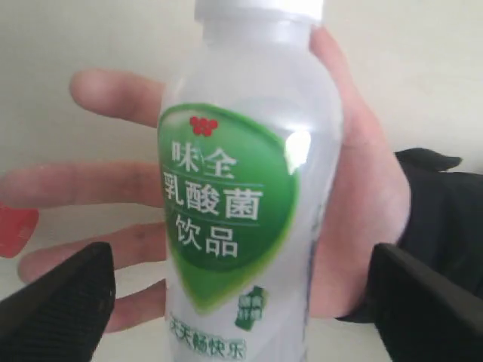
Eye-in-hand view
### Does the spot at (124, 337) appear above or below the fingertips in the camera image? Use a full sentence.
In the camera image, the spot at (124, 337) is below the fingertips.

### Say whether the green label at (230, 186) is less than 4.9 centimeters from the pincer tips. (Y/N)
Y

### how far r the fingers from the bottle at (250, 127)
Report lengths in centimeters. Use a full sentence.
From the end effector fingertips to the bottle at (250, 127) it is 4.8 centimeters.

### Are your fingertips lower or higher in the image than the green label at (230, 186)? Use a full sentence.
In the image, the fingertips appear lower than the green label at (230, 186).

